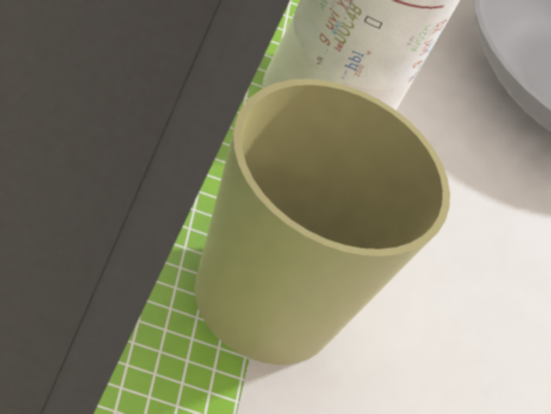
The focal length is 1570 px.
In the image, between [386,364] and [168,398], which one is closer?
[168,398]

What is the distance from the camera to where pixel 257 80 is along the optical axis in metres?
0.710

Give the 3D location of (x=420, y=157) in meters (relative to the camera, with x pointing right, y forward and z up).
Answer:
(0.054, 0.590, 0.019)

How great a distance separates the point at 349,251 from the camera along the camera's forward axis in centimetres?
53.9

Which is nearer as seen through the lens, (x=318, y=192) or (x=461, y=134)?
(x=318, y=192)

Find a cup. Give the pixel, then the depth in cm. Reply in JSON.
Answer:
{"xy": [331, 191], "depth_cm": 61.9}

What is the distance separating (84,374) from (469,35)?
46.1 cm

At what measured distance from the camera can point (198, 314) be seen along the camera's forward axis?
61.0 centimetres

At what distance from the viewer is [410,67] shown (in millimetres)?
668

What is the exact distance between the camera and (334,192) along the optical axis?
2.031 ft

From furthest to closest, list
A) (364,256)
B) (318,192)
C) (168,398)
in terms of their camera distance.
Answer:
1. (318,192)
2. (168,398)
3. (364,256)

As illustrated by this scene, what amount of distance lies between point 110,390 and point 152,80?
26.7 cm

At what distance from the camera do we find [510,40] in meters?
0.786

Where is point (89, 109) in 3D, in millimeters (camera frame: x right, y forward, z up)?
(-43, 362, 22)

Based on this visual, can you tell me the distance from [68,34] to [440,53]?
0.414 m

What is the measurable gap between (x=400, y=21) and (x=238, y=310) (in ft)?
0.467

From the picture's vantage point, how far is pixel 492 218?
70.4 cm

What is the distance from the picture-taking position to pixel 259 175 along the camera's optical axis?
2.001ft
